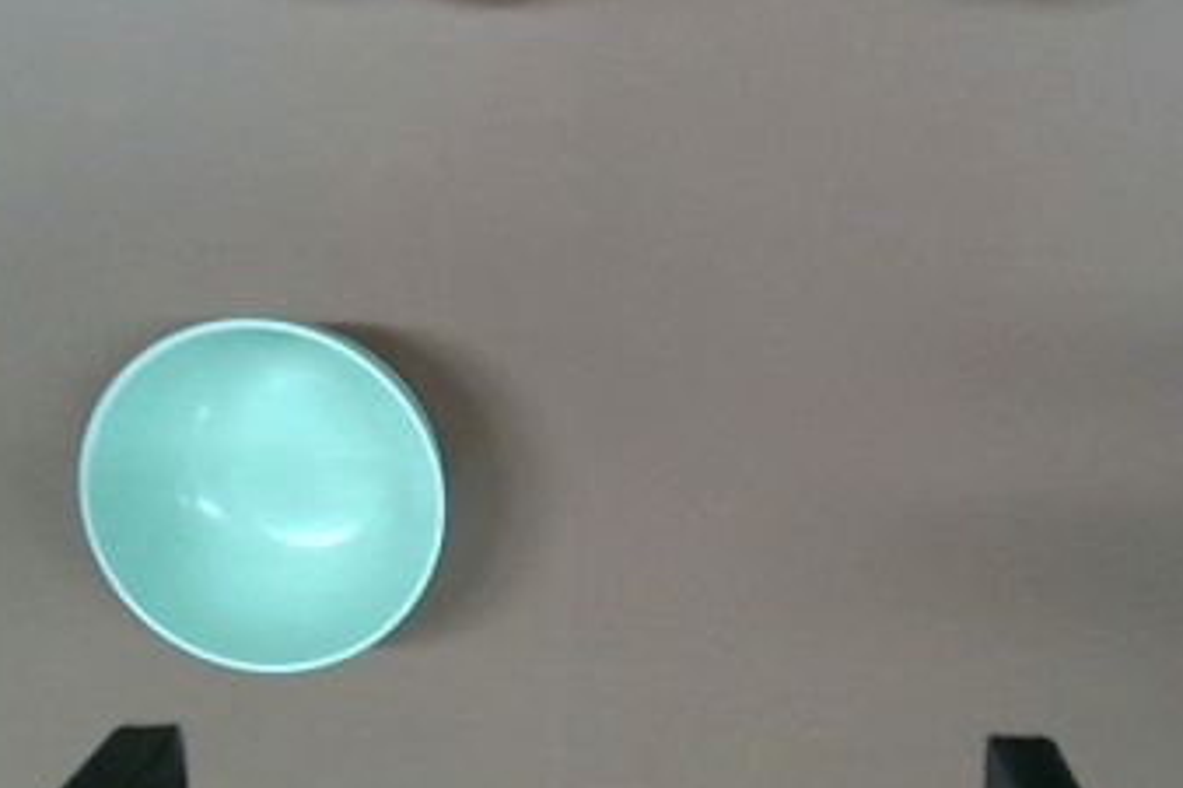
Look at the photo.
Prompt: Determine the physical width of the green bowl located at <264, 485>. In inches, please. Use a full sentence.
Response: Side to side, the width of the green bowl located at <264, 485> is about 5.3 inches.

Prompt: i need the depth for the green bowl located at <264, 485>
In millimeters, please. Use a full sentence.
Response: The camera sees the green bowl located at <264, 485> at a depth of 549 millimeters.

